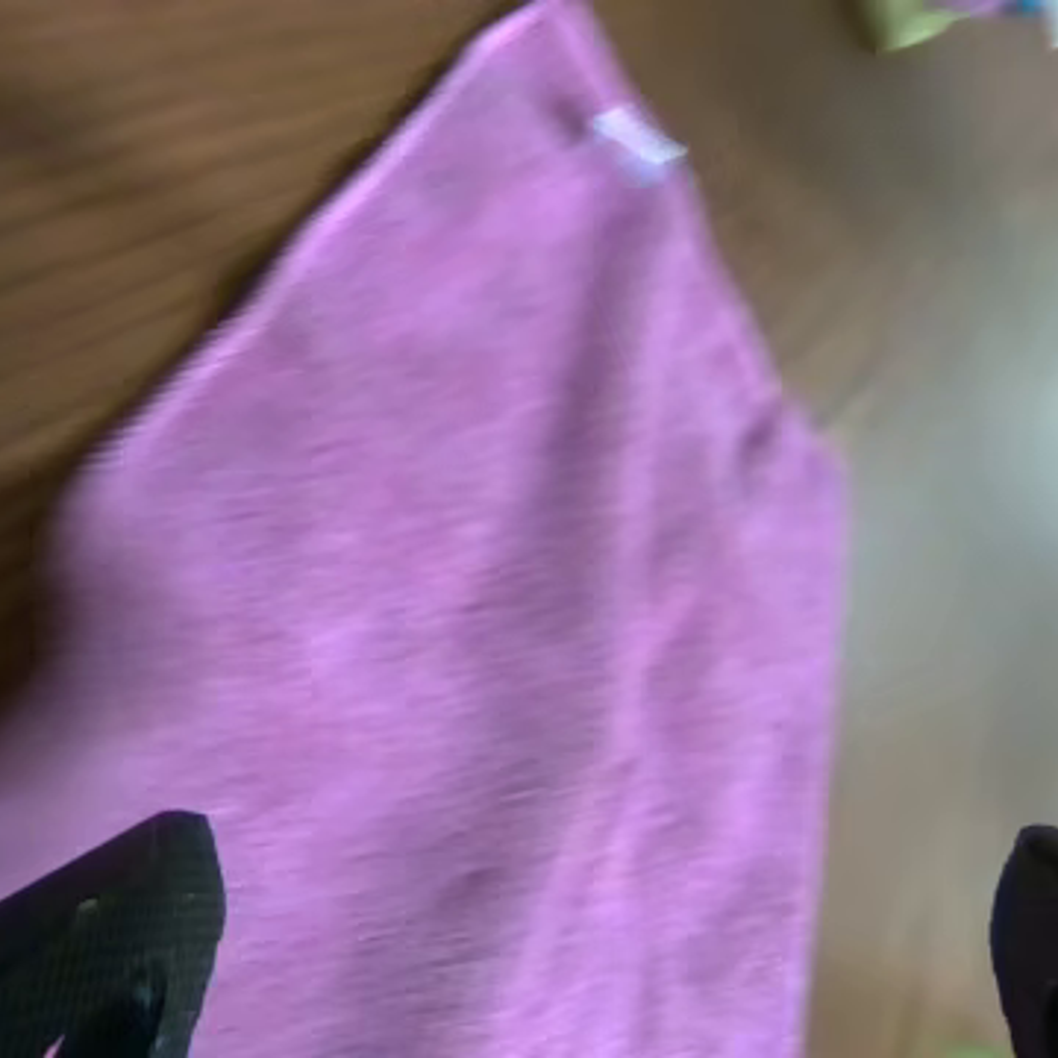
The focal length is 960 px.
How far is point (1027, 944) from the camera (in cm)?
8.8
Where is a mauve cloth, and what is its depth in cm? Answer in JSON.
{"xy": [448, 545], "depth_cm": 20.0}
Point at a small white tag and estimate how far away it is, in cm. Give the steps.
Pixel: (656, 151)
Opposite edges: (612, 110), (666, 168)
Size in the image = √((666 - 612)² + (168 - 110)²) = 79 px
True size ≈ 2.1 cm
Distance from the camera = focal length × true size / size in the image = 960 × 2.1 / 79 = 25.5 cm
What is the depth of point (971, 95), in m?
0.547
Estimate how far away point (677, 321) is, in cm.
27.0
